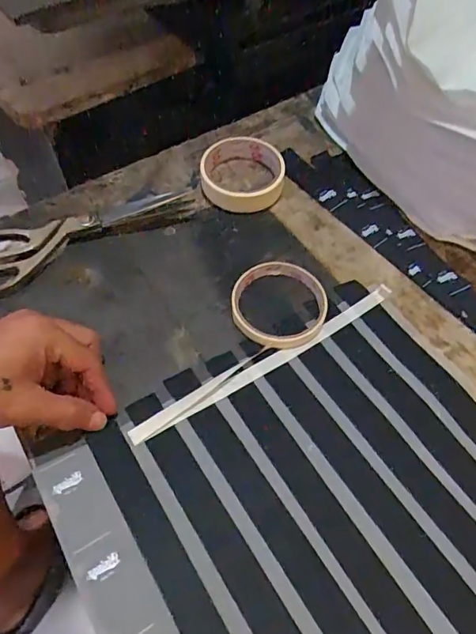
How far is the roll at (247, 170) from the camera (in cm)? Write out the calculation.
Endpoints: (199, 174), (285, 174)
Physical size ≈ 9.1 cm
Apparent size = 285 − 199 = 86 px
Focal length ≈ 470 px
Distance from the camera = focal length × physical size ÷ apparent size = 470 × 9.1 ÷ 86 = 49.7 cm
